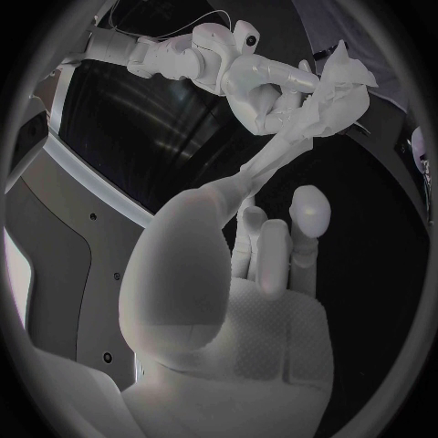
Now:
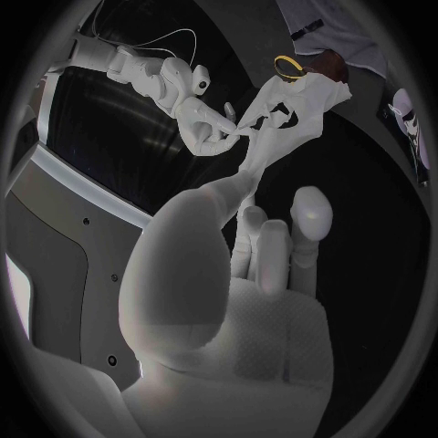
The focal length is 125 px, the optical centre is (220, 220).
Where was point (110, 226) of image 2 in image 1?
[117, 224]
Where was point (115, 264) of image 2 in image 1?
[119, 262]
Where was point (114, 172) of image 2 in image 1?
[124, 171]
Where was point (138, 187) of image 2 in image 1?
[147, 189]
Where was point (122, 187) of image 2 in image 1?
[131, 187]
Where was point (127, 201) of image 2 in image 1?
[135, 201]
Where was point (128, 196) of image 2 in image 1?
[136, 196]
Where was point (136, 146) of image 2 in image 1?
[148, 148]
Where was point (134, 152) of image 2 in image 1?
[146, 154]
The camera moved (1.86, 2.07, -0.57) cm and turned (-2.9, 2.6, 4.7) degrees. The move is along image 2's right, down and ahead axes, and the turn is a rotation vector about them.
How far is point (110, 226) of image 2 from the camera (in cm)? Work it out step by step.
In image 1: (117, 224)
Lens distortion: too large to triangulate
Estimated depth ≈ 90.1 cm
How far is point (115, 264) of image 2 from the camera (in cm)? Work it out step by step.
In image 1: (119, 262)
Lens distortion: too large to triangulate
Estimated depth ≈ 81.1 cm
